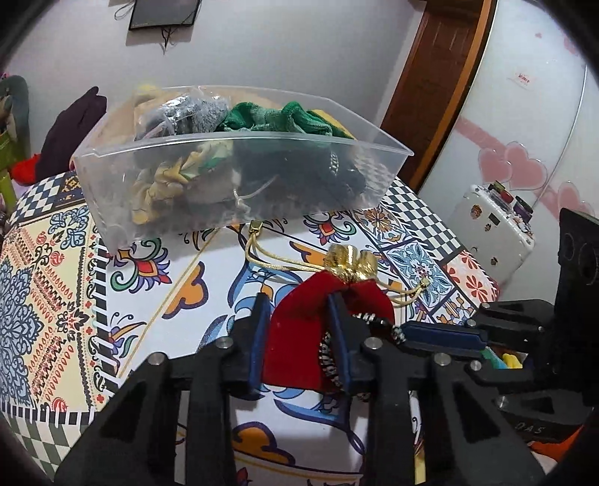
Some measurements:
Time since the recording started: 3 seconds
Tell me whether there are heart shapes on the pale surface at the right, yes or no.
Yes, there are.
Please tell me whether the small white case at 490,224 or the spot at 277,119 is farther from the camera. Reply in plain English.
Between the small white case at 490,224 and the spot at 277,119, the greater distance from the camera belongs to the small white case.
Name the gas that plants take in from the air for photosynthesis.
Carbon dioxide
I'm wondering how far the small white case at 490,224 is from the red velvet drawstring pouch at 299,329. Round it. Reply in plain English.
Taking depth into account, the red velvet drawstring pouch at 299,329 and the small white case at 490,224 are 0.87 m apart.
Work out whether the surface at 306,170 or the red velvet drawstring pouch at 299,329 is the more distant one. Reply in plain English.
Comparing how far the surface at 306,170 and the red velvet drawstring pouch at 299,329 are from the camera, the farther is the surface at 306,170.
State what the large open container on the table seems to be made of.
Clear plastic
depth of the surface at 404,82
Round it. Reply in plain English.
Along the camera's viewing axis, the surface at 404,82 is 1.70 m out.
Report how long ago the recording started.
The recording started 3 seconds ago.
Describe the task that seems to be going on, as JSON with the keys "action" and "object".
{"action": "gripping with the jaws", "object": "small drawstring pouch"}
